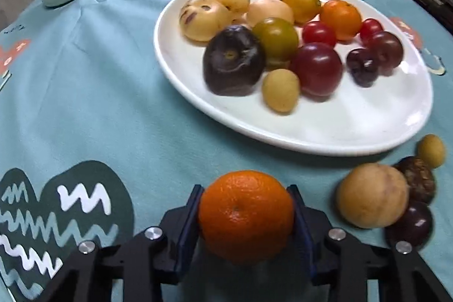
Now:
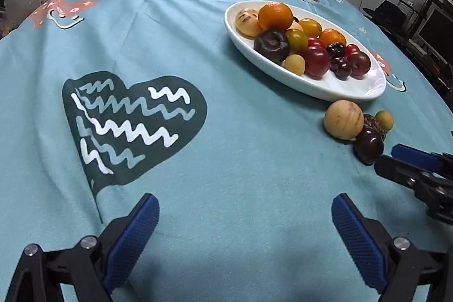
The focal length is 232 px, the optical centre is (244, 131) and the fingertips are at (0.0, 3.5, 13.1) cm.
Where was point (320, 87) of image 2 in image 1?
[329, 140]
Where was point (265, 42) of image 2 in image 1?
[217, 57]
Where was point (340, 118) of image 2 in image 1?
[368, 210]
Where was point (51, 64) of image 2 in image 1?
out of view
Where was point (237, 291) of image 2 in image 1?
out of view
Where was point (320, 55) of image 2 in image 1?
[325, 59]
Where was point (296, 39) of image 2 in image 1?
[274, 38]
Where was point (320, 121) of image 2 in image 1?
[330, 194]
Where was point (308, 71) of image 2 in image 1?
[306, 91]
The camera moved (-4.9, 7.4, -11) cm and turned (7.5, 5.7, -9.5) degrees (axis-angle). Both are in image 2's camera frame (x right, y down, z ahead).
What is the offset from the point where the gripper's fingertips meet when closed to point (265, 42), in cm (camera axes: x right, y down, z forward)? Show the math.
Match in image 1: (217, 57)
Lens distortion: small
With the camera's turn undone = (217, 57) rotated by (-7.5, -5.7, 9.5) degrees = (205, 83)
Parallax in x = 205 - 265 = -60 px
Pixels from centre = 205 - 244 = -39 px
Depth = (focal length × move right - pixels from centre × move ahead) / parallax = (232 × (-4.9) - (-39) × (-11)) / (-60) = (-1136.8 - 429) / (-60) = -1565.8 / (-60) = 26.1 cm
Right of the camera ≈ 2.5 cm
Down from the camera ≈ -10.6 cm
From the fingertips = (right, down, depth) - fingertips = (2.5, -10.6, 26.1) - (0.0, 3.5, 13.1) = (2.5, -14.1, 13.0) cm
Is that point where the fingertips would close? no
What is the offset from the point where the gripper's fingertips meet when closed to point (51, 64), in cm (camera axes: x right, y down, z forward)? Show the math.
Match in image 1: out of view, so can't triangulate
Estimated depth ≈ 18.1 cm
Right of the camera ≈ -21.4 cm
Down from the camera ≈ -7.4 cm
From the fingertips = (right, down, depth) - fingertips = (-21.4, -7.4, 18.1) - (0.0, 3.5, 13.1) = (-21.4, -10.9, 5.0) cm
Is that point where the fingertips would close? no
